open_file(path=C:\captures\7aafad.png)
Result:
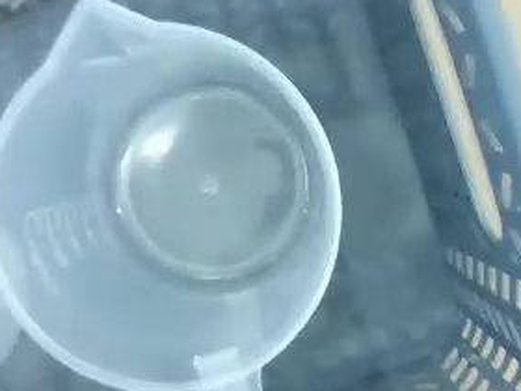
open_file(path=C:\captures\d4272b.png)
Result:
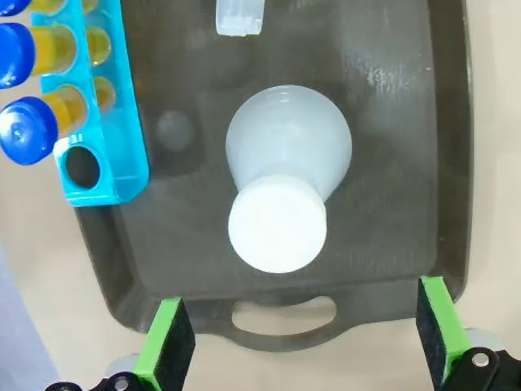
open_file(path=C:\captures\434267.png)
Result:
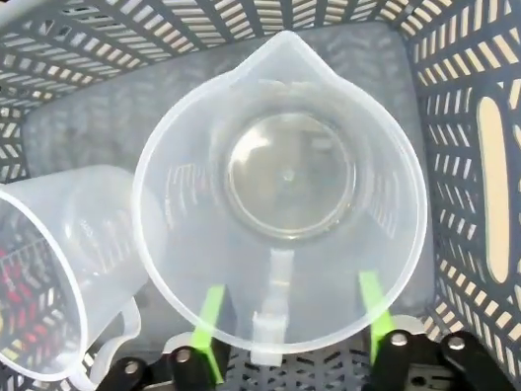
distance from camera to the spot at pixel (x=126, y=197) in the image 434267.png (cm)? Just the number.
19.6
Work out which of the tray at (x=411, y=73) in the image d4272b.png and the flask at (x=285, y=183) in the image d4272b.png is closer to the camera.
flask
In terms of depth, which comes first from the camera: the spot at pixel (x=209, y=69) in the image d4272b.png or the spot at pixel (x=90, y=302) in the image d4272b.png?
spot at pixel (x=209, y=69) in the image d4272b.png
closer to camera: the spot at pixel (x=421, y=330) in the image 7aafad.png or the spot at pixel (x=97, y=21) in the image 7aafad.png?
spot at pixel (x=97, y=21) in the image 7aafad.png
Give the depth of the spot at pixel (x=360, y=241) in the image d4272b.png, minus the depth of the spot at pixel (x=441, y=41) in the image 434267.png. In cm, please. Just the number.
15.7
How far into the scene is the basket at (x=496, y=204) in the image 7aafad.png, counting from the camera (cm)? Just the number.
18.9
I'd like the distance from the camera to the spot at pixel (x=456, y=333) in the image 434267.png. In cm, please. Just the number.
9.5
